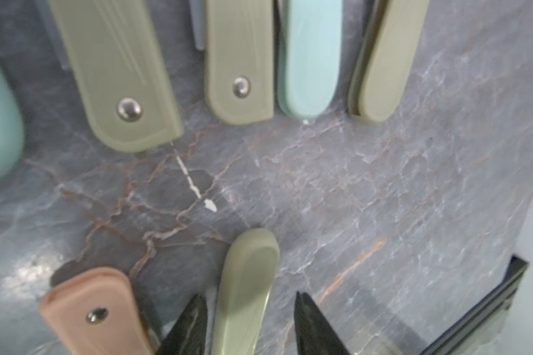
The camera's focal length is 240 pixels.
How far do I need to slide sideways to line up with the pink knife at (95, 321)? 1.9 in left
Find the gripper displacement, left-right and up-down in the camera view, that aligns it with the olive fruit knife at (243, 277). 0.1 in left, 0.4 in up
